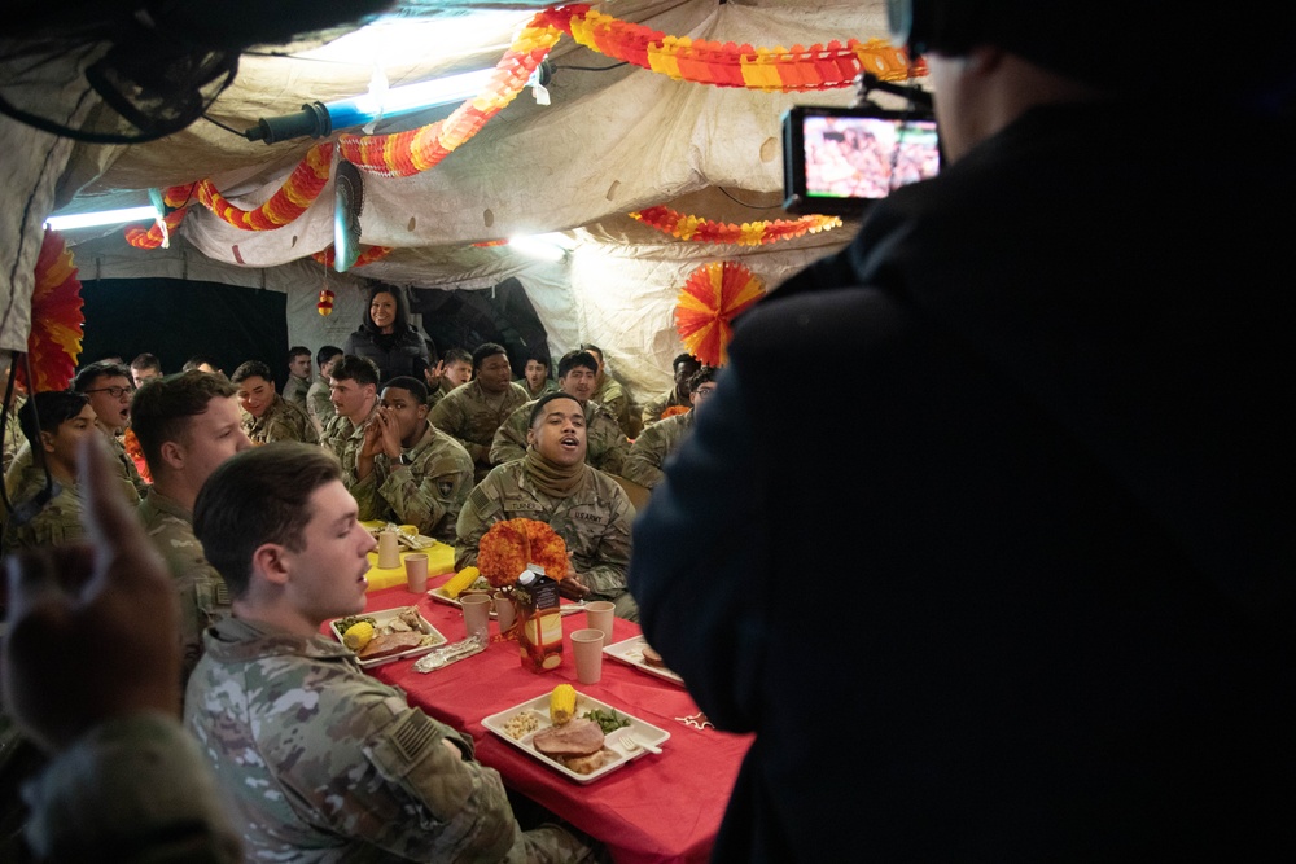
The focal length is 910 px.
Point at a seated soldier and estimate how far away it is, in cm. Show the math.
Pixel: (178, 474)
Edge pixels: (183, 373), (183, 692)
Apparent span = 692 − 373 = 319 px
Real span ≈ 64.3 cm
Depth = focal length × real span / apparent span = 910 × 64.3 / 319 = 183.4 cm
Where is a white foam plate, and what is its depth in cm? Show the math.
Pixel: (581, 710)
Edge pixels: (482, 722), (660, 745)
Apparent span = √((660 − 482)² + (745 − 722)²) = 179 px
Real span ≈ 28.2 cm
Depth = focal length × real span / apparent span = 910 × 28.2 / 179 = 143.4 cm
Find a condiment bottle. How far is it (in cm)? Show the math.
Pixel: (539, 619)
Edge pixels: (534, 564), (543, 671)
Apparent span = √((543 − 534)² + (671 − 564)²) = 107 px
Real span ≈ 19.8 cm
Depth = focal length × real span / apparent span = 910 × 19.8 / 107 = 168.4 cm
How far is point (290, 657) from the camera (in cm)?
118.9
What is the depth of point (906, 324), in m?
0.66
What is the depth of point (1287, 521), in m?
0.60
